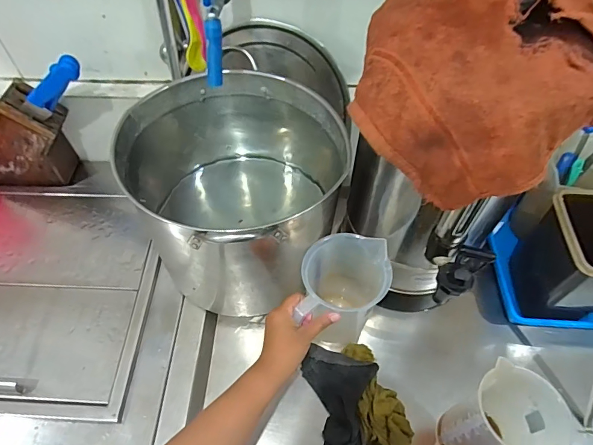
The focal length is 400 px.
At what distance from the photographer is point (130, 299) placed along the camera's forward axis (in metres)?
0.660

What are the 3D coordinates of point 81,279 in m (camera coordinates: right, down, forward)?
(-0.384, 0.103, 0.685)

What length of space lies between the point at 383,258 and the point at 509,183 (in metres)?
0.197

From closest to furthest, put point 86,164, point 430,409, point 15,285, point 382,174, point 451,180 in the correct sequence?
point 451,180 → point 382,174 → point 430,409 → point 15,285 → point 86,164

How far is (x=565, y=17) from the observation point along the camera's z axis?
0.401 metres

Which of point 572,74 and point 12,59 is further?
point 12,59

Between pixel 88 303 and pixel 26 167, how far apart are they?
1.053ft

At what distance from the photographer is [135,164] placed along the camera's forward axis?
1.991 feet

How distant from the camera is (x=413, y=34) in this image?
405 millimetres

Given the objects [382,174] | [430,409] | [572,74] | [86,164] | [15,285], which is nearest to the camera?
[572,74]

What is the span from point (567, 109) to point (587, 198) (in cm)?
29.0

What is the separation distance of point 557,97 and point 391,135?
0.136 m

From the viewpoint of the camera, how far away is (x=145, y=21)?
693 millimetres

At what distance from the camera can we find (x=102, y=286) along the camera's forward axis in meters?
0.677

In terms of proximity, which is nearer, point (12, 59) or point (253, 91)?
point (253, 91)

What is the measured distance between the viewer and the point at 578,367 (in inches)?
24.96

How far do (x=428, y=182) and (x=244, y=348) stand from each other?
41.4cm

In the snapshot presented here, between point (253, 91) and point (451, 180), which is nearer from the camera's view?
point (451, 180)

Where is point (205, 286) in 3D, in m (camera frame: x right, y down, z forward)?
(-0.150, 0.108, 0.636)

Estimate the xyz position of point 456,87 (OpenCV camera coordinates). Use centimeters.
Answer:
(13.7, -11.3, 36.9)

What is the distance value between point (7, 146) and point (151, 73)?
30.0 centimetres

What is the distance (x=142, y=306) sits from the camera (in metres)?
0.652

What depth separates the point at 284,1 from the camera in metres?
0.650
